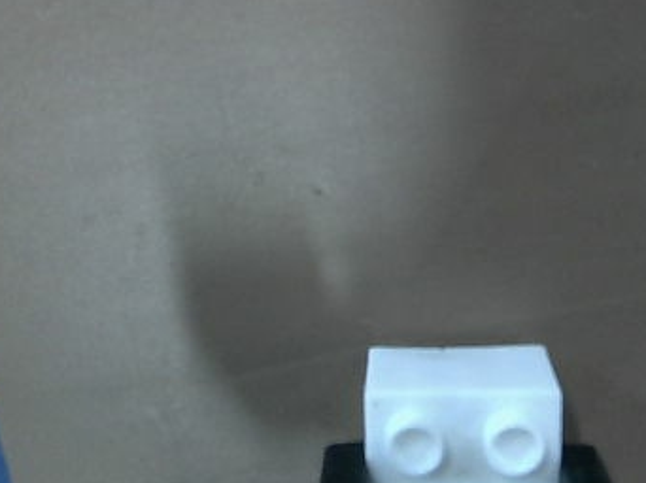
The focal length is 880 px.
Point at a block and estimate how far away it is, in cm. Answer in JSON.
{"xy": [461, 421], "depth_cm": 14.1}
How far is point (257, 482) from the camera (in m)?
0.17
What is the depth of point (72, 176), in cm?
16.1
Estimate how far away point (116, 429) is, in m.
0.17
